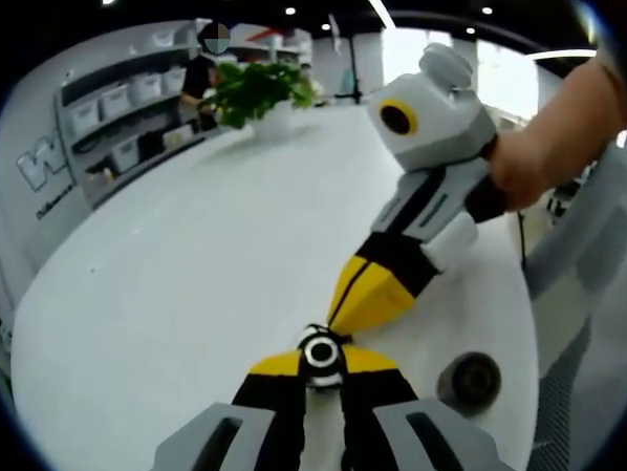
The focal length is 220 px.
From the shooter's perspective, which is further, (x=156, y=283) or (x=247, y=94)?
(x=247, y=94)

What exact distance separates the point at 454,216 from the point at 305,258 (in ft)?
0.477

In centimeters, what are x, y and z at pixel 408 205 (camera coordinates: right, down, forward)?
(6.0, -2.0, 13.1)

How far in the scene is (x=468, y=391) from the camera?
0.079m

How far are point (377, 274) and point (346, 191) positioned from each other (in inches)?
8.68

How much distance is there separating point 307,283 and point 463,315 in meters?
0.135

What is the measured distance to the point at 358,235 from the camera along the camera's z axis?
0.763 feet

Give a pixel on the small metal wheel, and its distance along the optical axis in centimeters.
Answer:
[321, 350], 12.0 centimeters

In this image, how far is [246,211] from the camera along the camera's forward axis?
0.307 meters

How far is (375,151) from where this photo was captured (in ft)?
1.526

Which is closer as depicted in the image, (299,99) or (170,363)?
(170,363)

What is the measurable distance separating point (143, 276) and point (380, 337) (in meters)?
0.280

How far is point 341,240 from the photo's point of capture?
229mm

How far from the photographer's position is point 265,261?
21.8cm

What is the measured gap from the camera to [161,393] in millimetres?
109

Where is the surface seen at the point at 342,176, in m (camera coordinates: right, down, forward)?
(0.047, -0.098, 0.361)

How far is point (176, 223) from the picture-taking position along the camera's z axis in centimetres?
31.5

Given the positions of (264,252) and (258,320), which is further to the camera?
(264,252)
